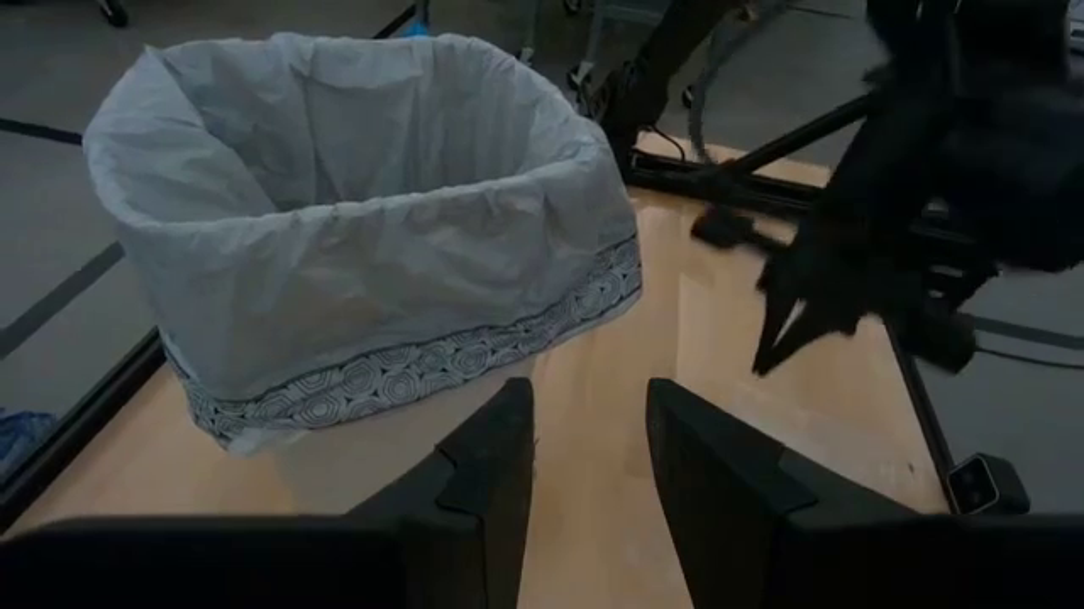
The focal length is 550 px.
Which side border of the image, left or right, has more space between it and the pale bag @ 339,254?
right
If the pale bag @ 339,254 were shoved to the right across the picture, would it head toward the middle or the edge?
the middle
